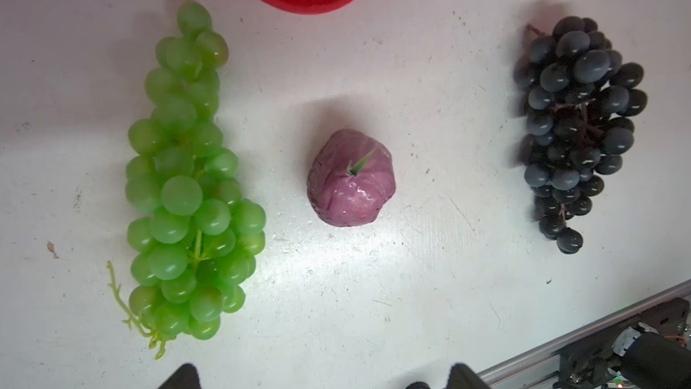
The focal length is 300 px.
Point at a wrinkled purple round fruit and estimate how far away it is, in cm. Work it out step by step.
Location: (352, 179)
Edges: (322, 220), (378, 142)
Apparent span = sqrt((378 - 322)^2 + (220 - 142)^2) = 96 px
Physical span ≈ 5.7 cm
Distance = focal length * physical span / apparent span = 300 * 5.7 / 96 = 17.8 cm
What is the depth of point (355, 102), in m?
0.217
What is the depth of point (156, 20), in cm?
17.5
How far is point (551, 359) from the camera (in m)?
0.354
